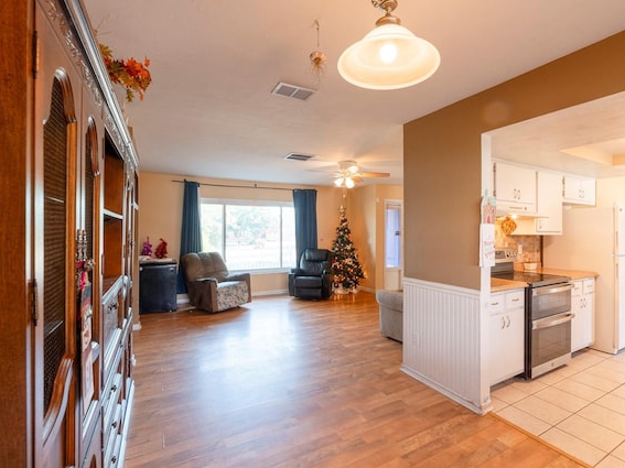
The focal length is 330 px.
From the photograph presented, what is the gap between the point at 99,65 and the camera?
1.15 meters

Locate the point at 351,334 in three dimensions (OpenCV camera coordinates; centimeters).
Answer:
(52, 134, 435)

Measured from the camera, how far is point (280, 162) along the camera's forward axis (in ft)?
16.0

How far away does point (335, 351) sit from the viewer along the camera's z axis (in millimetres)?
3715

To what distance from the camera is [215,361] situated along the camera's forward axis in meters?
3.50

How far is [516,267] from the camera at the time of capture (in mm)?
4126

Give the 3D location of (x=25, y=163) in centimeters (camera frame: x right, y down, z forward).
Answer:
(-53, -13, 64)

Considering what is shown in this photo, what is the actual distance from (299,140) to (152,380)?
9.17 feet

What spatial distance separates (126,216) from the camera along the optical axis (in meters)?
2.19

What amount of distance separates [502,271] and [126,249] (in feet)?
12.3

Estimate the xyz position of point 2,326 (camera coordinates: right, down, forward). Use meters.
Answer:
(-0.57, 0.17, 0.64)

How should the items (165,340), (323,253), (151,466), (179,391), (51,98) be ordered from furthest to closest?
(323,253) → (165,340) → (179,391) → (151,466) → (51,98)

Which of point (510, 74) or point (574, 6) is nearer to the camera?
point (574, 6)

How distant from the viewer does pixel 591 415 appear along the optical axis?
2.38 metres

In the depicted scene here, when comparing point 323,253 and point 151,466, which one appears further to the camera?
point 323,253

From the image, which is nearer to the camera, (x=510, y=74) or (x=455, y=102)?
(x=510, y=74)

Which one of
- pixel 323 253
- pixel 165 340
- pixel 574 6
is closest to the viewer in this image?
pixel 574 6

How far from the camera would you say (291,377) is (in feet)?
10.2

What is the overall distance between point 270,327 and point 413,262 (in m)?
2.47

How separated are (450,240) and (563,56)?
1.42 m

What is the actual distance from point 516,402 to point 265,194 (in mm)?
5570

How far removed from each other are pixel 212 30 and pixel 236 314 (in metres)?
4.46

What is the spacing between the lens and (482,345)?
2.44 meters
